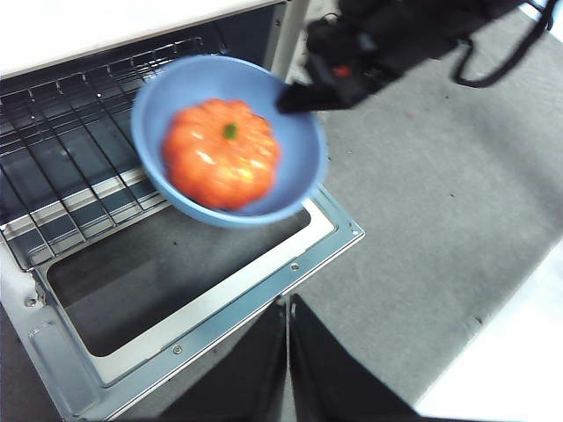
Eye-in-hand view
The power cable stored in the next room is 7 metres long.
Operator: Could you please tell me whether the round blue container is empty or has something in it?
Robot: It has something in it.
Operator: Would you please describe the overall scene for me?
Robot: A blue bowl holding an orange, pumpkin-like object is in front of a metal frame with a wire rack. A dark gripper is at the upper right, and the surface below is grey, with white areas at the edges of the view.
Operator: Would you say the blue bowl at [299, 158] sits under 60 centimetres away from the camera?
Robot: yes
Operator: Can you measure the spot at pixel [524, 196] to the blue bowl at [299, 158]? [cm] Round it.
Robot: 36
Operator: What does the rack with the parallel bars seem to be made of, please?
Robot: Metal wire
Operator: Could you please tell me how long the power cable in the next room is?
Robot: 7 metres
